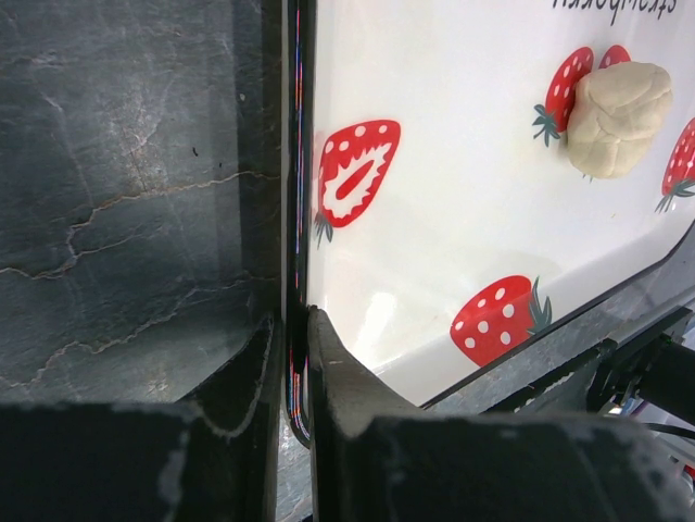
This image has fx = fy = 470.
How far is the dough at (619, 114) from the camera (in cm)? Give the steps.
Actual size ≈ 4.6 cm
Edge pixels: (607, 177), (630, 62)
Apparent size = √((630 - 607)² + (177 - 62)²) = 117 px
Distance from the camera = focal length · actual size / apparent size = 470 · 4.6 / 117 = 18.5 cm
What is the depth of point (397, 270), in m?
0.178
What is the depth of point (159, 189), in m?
0.114
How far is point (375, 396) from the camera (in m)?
0.086
